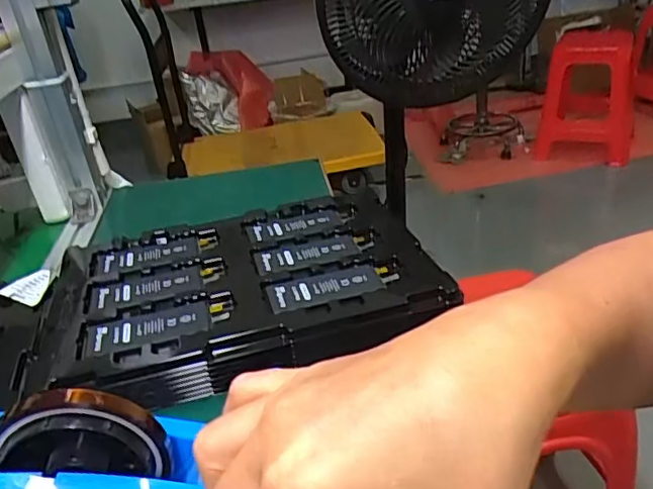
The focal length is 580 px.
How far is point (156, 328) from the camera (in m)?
0.469
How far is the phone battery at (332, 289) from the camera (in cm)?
49.9
